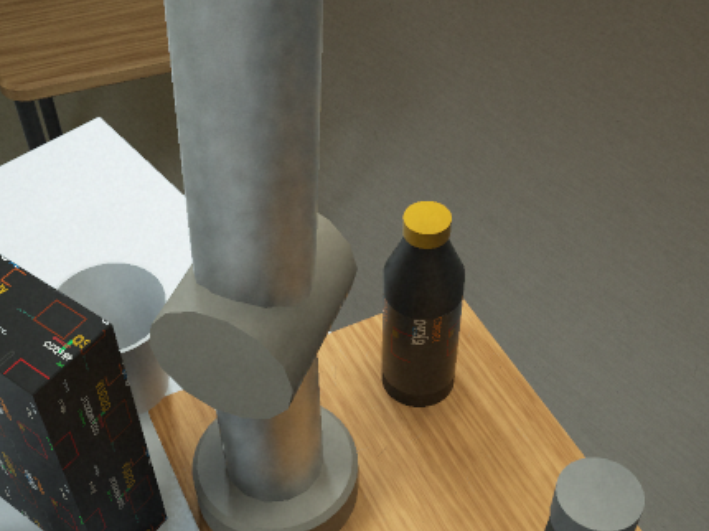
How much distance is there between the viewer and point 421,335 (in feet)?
2.312

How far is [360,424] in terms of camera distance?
0.754m

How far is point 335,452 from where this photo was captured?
69.7 centimetres

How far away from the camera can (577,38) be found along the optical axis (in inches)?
88.31

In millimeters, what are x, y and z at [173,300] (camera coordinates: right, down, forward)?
(-94, 19, 538)

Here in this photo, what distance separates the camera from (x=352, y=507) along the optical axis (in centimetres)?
69.6

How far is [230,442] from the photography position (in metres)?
0.638

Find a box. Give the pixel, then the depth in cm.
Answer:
[20, 388], 52.2 cm

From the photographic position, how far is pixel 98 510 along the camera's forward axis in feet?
2.034

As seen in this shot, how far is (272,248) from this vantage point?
0.500 meters

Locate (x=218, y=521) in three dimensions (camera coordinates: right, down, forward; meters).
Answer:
(-0.088, 0.167, 0.668)
